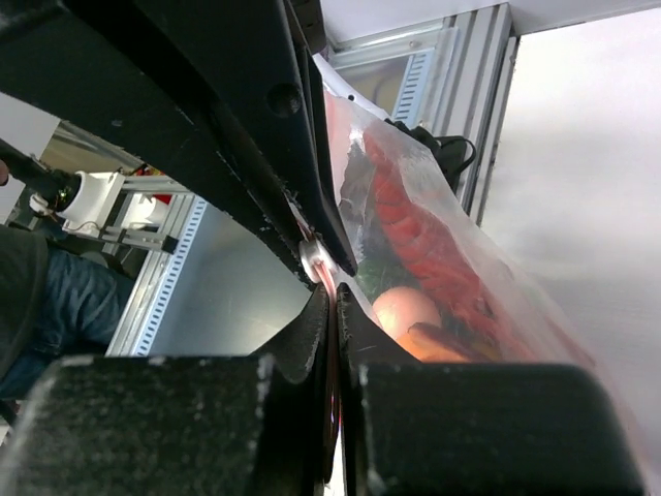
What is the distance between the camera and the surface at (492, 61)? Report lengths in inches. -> Approximately 19.6 in.
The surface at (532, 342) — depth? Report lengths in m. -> Depth: 0.365 m.
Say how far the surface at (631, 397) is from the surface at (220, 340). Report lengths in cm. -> That's roughly 47.9 cm.
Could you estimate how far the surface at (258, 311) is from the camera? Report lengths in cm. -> Depth: 56.3 cm.
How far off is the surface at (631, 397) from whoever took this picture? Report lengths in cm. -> Its depth is about 32.1 cm.
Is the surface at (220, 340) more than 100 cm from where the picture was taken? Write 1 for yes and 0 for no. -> 0
